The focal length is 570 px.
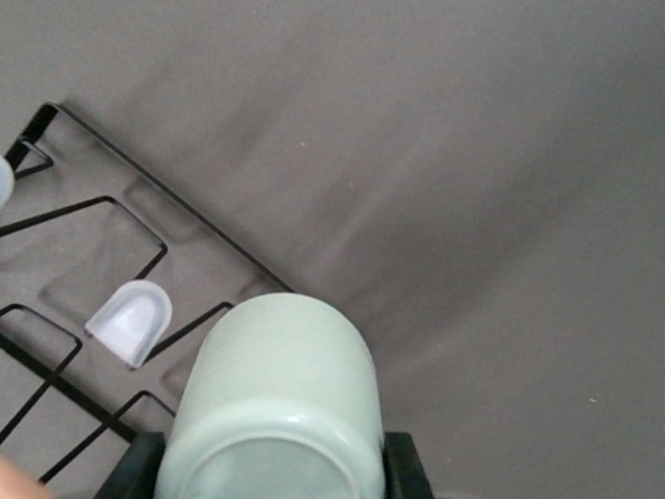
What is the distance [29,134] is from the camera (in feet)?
0.978

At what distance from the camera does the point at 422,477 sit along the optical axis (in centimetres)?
13.1

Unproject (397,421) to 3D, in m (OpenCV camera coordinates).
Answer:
(0.040, 0.105, 0.344)

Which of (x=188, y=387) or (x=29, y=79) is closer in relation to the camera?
(x=188, y=387)

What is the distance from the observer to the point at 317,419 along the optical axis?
0.126 m

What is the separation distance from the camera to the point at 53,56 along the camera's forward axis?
295 mm

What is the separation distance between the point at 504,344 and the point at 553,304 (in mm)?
37

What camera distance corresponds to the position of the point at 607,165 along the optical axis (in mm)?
334

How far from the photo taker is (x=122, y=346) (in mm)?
167

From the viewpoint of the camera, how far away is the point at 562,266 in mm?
340

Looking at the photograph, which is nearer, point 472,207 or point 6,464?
point 6,464

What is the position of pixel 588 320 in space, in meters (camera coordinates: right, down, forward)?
(0.154, 0.043, 0.347)

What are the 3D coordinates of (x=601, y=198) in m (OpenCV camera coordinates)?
(0.156, -0.029, 0.336)

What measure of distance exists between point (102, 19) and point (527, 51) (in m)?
0.231

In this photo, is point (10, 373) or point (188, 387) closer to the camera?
point (188, 387)

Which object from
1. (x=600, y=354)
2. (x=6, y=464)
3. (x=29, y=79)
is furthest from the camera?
(x=600, y=354)

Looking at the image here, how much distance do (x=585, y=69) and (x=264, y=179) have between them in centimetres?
19.0

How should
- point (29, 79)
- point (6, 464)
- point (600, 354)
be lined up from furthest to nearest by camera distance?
1. point (600, 354)
2. point (29, 79)
3. point (6, 464)

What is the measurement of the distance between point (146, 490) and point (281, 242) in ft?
0.656

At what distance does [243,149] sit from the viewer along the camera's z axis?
1.023 feet

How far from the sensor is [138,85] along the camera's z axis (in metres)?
0.301

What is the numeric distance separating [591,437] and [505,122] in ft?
0.667

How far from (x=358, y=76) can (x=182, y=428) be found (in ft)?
0.762
